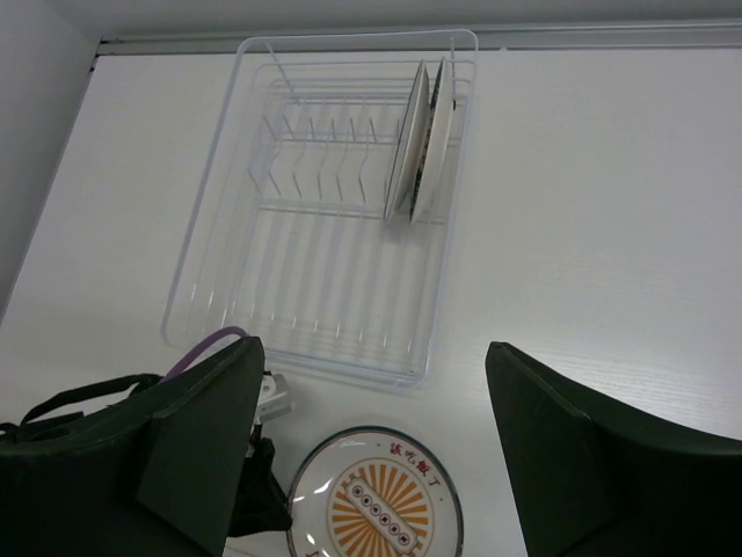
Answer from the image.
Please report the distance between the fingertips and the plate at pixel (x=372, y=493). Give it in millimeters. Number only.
426
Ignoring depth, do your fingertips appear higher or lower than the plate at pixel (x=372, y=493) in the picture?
higher
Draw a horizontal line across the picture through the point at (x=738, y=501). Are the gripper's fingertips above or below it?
above
